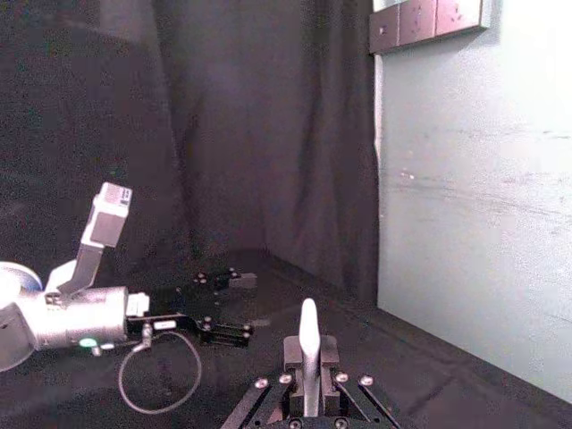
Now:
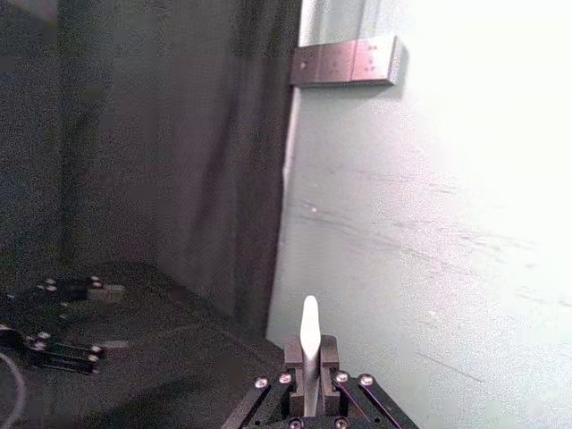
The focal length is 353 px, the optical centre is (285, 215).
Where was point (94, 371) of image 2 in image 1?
[248, 345]
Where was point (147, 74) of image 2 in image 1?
[234, 77]
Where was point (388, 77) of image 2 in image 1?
[479, 22]
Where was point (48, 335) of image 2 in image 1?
[210, 319]
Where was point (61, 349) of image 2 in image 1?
[222, 329]
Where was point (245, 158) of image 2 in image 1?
[335, 137]
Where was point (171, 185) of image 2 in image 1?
[270, 174]
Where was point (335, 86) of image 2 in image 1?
[419, 45]
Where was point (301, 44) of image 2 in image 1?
[377, 8]
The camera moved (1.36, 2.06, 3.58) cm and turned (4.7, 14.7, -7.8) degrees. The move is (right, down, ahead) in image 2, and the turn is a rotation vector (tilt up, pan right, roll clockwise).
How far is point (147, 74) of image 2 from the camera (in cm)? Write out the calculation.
Match in image 1: (234, 77)
Lens distortion: small
With the camera's turn undone = (234, 77) rotated by (-4.7, -14.7, 7.8) degrees = (158, 90)
Disparity in y = 90 − 74 = 16 px
Pixels from centre = 90 − 215 = -125 px
Depth = (focal length × move down − pixels from centre × move ahead) ÷ disparity = (353 × 2.06 − (-125) × 3.58) ÷ 16 = (727.18 − (-447.5)) ÷ 16 = 1174.68 ÷ 16 = 73.4 cm
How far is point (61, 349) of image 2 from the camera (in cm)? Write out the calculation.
Match in image 1: (222, 329)
Lens distortion: small
With the camera's turn undone = (222, 329) rotated by (-4.7, -14.7, 7.8) degrees = (99, 357)
Disparity in x = 99 − 61 = 38 px
Pixels from centre = 99 − 285 = -186 px
Depth = (focal length × move right − pixels from centre × move ahead) ÷ disparity = (353 × 1.36 − (-186) × 3.58) ÷ 38 = (480.08 − (-665.88)) ÷ 38 = 1145.96 ÷ 38 = 30.2 cm
